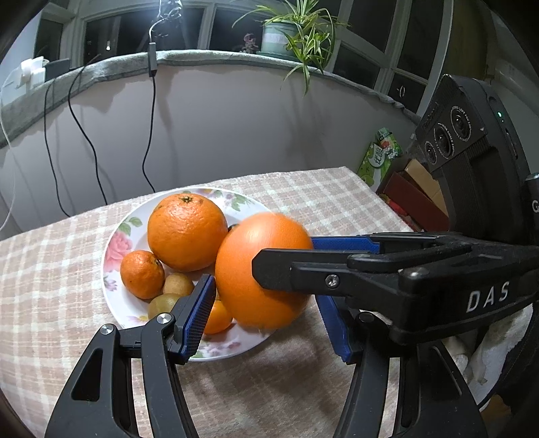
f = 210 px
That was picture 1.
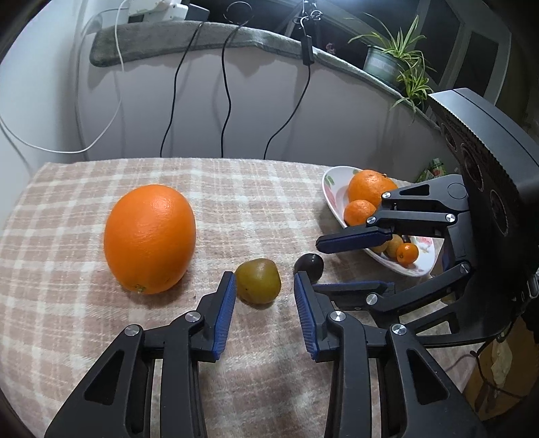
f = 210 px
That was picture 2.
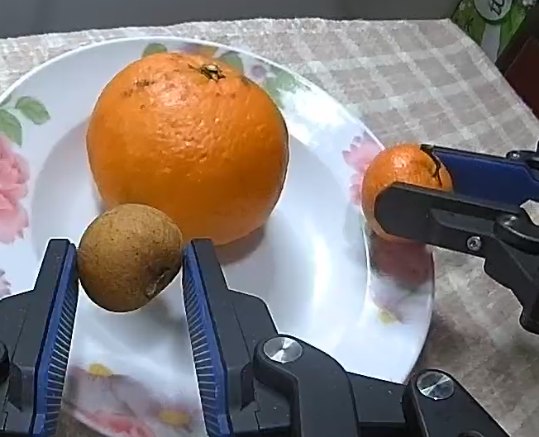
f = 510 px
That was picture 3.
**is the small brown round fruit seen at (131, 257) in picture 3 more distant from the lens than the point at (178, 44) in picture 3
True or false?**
False.

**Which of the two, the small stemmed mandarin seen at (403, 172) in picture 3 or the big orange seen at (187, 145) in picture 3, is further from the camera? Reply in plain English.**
The small stemmed mandarin is more distant.

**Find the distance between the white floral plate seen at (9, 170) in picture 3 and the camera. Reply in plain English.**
About 158 mm from the camera.

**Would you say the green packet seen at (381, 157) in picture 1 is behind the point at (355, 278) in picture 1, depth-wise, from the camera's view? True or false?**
True.

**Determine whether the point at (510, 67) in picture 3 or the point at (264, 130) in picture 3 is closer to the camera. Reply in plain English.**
Going with the point at (264, 130) in picture 3.

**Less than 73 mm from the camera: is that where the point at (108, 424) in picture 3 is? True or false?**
False.

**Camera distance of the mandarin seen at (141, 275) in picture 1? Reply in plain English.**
It's about 129 mm away.

